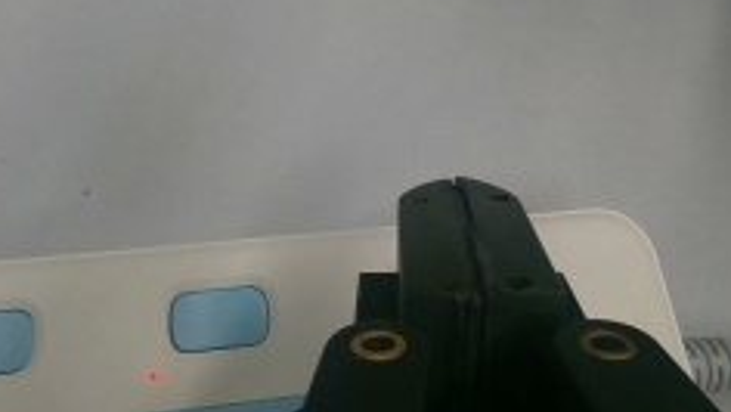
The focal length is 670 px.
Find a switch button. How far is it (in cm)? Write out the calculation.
Position in the image: (221, 320)
Opposite edges: (172, 324), (267, 313)
Size in the image = √((267 − 172)² + (324 − 313)²) = 96 px
Physical size ≈ 1.8 cm
Distance = focal length × physical size / size in the image = 670 × 1.8 / 96 = 12.6 cm
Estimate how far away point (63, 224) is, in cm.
16.0
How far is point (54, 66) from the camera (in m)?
0.175
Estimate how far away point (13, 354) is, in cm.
12.0
